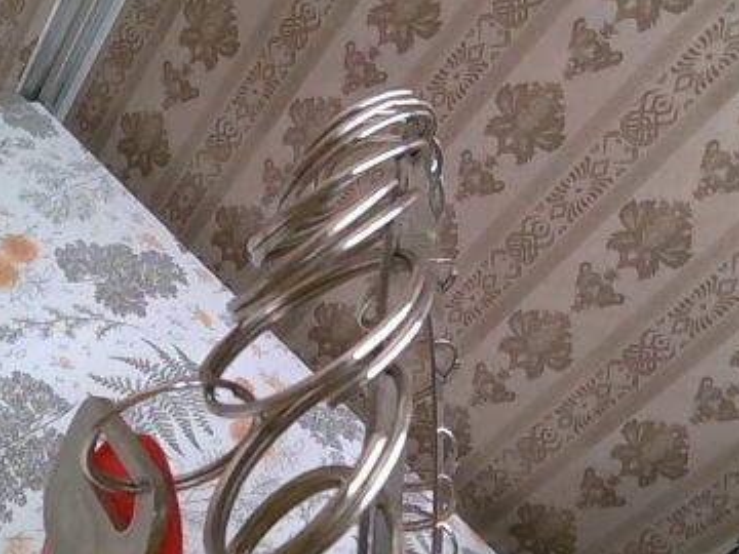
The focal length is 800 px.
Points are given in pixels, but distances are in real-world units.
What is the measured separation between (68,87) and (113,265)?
257 mm

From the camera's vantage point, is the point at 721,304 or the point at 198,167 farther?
the point at 198,167

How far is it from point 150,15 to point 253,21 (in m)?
0.115

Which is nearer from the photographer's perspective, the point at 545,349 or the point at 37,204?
the point at 37,204

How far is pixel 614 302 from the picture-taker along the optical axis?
2.298 ft

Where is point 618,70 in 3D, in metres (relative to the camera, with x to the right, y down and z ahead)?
(0.197, -0.161, 0.661)

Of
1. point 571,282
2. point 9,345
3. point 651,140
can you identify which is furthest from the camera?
point 571,282

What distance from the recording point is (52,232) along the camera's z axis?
671mm

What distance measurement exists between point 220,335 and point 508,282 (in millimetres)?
263

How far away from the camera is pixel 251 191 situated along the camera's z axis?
2.631 ft

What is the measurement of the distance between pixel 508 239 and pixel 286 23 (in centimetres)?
28.0

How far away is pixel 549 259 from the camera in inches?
28.03

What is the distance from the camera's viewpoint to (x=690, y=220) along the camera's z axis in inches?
26.24

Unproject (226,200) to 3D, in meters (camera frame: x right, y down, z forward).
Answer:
(-0.145, -0.077, 0.815)

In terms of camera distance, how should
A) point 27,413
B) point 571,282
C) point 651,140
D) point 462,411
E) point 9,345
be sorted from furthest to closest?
point 462,411 → point 571,282 → point 651,140 → point 9,345 → point 27,413

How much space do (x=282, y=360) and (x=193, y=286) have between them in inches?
4.22

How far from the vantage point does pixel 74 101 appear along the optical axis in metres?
0.855

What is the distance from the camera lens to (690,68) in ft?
2.110

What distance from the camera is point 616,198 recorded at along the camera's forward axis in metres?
0.682

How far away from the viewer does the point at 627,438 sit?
0.722 metres

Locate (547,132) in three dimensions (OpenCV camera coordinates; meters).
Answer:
(0.147, -0.119, 0.690)

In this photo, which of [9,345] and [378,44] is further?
[378,44]

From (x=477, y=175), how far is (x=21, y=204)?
1.287 ft
